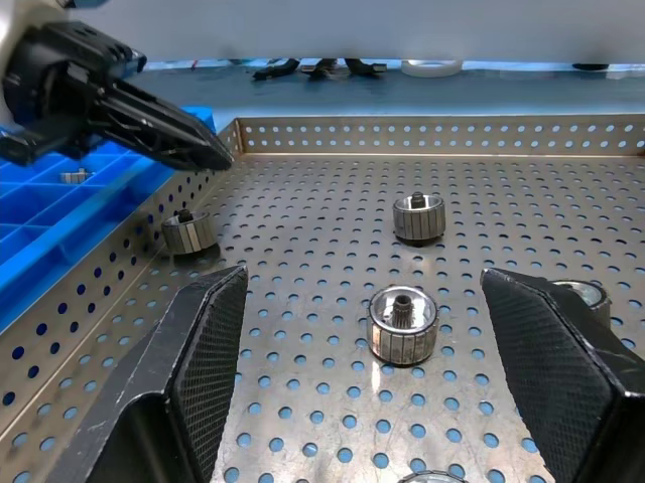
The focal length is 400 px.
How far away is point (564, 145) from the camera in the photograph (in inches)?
14.56

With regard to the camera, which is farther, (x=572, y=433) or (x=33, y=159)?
(x=33, y=159)

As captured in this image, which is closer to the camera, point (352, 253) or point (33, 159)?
point (33, 159)

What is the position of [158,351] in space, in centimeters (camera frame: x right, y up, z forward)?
(-2.6, -1.8, 6.5)

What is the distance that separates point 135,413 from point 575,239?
11.50 inches

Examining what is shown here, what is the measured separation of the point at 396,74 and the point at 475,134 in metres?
0.311

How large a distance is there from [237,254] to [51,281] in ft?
0.375

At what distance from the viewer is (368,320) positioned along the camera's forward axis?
202mm

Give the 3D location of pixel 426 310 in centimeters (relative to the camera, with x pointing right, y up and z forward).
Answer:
(5.3, -3.3, 19.5)

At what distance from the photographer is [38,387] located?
20.1 centimetres

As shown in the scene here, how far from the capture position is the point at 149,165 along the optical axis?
0.285m

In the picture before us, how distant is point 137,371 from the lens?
6.2 cm

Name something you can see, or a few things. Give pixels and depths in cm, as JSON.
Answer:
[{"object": "roller", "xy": [401, 321], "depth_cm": 19.1}]

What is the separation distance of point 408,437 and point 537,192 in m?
0.241

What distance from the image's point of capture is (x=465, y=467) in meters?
0.156

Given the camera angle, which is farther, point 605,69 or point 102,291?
point 605,69

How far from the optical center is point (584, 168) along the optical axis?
0.349 meters

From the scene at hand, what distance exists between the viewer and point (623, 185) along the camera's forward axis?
12.60 inches
